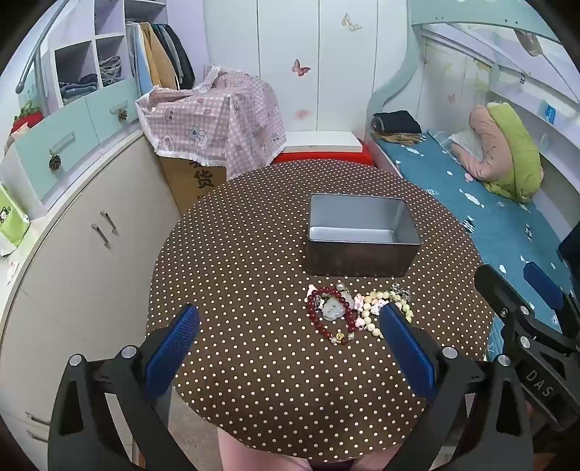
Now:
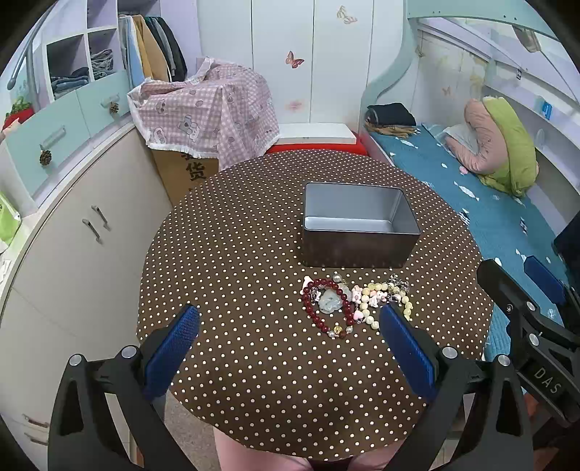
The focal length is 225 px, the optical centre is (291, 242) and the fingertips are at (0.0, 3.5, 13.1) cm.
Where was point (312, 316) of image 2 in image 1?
[315, 322]
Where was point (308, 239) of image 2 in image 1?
[311, 249]
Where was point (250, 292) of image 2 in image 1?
[256, 299]
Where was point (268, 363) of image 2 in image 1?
[272, 367]
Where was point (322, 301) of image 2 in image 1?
[325, 309]
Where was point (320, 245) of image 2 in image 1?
[322, 256]
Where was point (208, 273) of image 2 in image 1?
[216, 280]
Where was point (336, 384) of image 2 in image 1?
[337, 388]
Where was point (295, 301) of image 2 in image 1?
[300, 309]
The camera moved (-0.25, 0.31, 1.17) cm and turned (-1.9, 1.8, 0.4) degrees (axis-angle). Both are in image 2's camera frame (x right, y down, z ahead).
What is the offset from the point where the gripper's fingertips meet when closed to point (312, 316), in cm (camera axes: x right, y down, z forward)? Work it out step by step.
In image 1: (315, 322)
Lens distortion: small
Without the rotation = (315, 322) rotated by (1.9, -1.8, -0.4) degrees = (308, 313)
Parallax in x = 308 - 312 = -4 px, too small to triangulate
Depth by eye: about 24.7 cm
Right of the camera: about 2.5 cm
Down from the camera: about 8.4 cm
Offset = (right, down, depth) - fingertips = (2.5, 8.4, 24.7) - (0.0, 3.5, 13.1) = (2.5, 4.9, 11.6) cm
Would closing now pinch that exact spot? no
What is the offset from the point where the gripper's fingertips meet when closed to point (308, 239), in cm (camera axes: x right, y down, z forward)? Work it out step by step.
In image 1: (311, 249)
Lens distortion: small
Without the rotation = (311, 249) rotated by (1.9, -1.8, -0.4) degrees = (304, 241)
Parallax in x = 304 - 308 = -4 px, too small to triangulate
Depth by eye: about 25.4 cm
Right of the camera = (x - centre x) * depth / focal length = (308 - 291) * 25.4 / 225 = 1.9 cm
Down from the camera = (y - centre y) * depth / focal length = (239 - 242) * 25.4 / 225 = -0.3 cm
Offset = (right, down, depth) - fingertips = (1.9, -0.3, 25.4) - (0.0, 3.5, 13.1) = (1.9, -3.8, 12.3) cm
Would closing now pinch that exact spot? no
